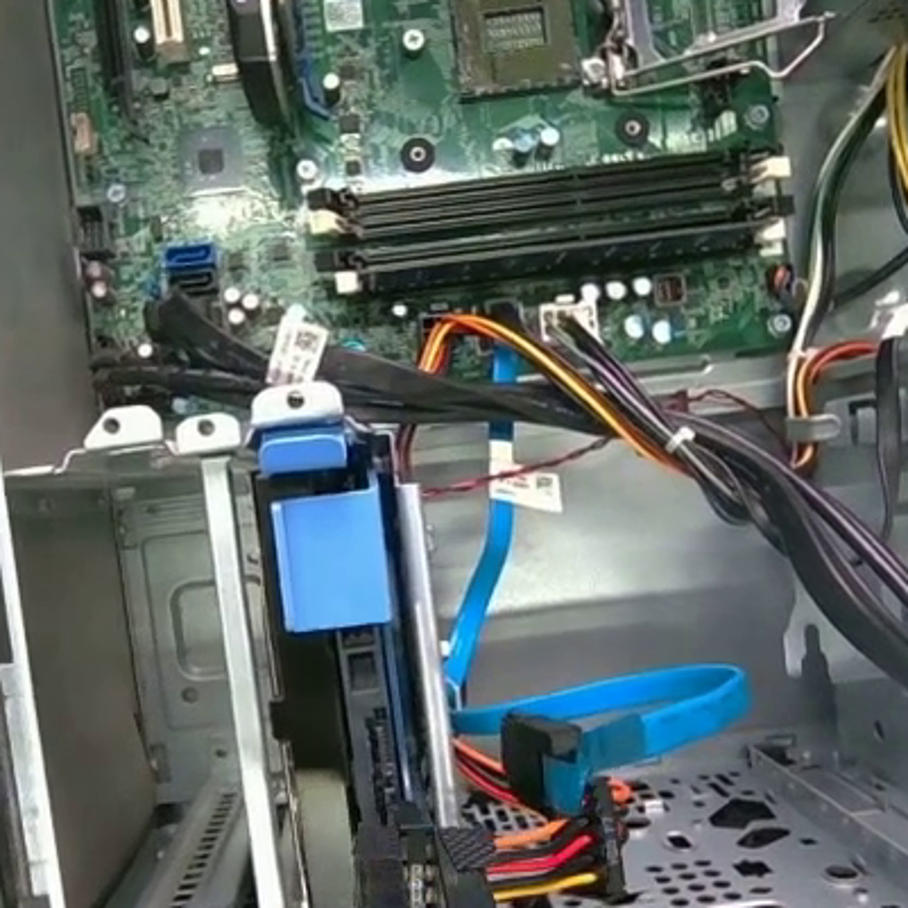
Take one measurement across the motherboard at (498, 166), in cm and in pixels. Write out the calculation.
Real span ≈ 24.0 cm
Opposite edges: (71, 166), (784, 166)
Span in the image = 784 - 71 = 713 px
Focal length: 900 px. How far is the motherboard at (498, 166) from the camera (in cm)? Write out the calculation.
Distance = focal length * real span / span in the image = 900 * 24.0 / 713 = 30.3 cm
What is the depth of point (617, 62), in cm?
30.6
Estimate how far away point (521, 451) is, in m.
0.30
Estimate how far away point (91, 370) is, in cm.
30.1
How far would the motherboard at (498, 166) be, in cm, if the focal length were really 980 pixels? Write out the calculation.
Distance = focal length * real span / span in the image = 980 * 24.0 / 713 = 33.0 cm
